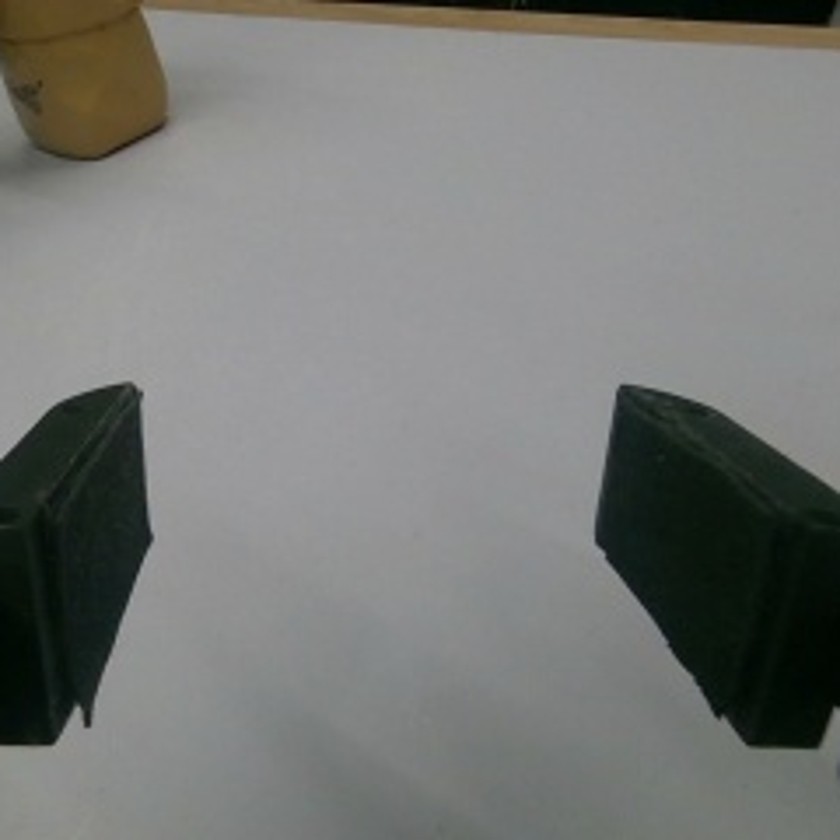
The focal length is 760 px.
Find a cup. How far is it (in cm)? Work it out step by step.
Pixel: (82, 78)
Edges: (8, 88), (154, 50)
Size in the image = √((154 - 8)² + (88 - 50)²) = 151 px
Actual size ≈ 7.2 cm
Depth = focal length × actual size / size in the image = 760 × 7.2 / 151 = 36.2 cm
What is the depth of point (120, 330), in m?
0.260
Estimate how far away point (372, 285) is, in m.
0.256
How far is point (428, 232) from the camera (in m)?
0.274
